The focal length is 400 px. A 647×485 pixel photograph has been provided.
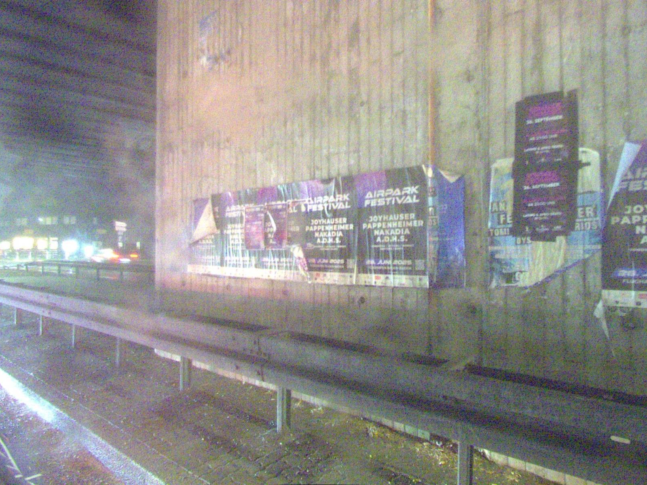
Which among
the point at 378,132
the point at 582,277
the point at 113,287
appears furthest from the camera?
the point at 113,287

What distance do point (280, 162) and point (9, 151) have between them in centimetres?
1612

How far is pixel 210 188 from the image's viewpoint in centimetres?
438

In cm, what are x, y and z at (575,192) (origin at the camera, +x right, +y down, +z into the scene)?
(139, -27, 223)

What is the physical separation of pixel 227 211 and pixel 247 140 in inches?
28.7

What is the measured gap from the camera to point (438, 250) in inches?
108

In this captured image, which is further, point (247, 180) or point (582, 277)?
point (247, 180)

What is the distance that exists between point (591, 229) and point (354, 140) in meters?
1.70

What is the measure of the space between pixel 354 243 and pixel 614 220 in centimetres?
165

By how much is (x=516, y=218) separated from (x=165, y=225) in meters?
3.91

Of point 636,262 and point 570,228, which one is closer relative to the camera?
point 636,262

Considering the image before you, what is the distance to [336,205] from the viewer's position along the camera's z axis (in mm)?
3256

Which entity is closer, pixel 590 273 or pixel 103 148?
pixel 590 273

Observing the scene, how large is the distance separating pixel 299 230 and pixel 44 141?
14.0 meters

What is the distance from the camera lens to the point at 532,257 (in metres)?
2.35

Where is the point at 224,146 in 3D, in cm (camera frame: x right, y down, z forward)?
(-104, -98, 421)

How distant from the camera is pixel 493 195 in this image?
2.52m

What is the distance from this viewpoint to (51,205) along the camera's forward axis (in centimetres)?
5694

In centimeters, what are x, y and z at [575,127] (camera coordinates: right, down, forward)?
(139, -62, 224)

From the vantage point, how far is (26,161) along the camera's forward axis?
1664 centimetres

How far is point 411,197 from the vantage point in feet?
9.43

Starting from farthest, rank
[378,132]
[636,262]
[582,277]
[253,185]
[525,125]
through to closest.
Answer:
1. [253,185]
2. [378,132]
3. [525,125]
4. [582,277]
5. [636,262]

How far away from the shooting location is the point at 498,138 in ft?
8.15
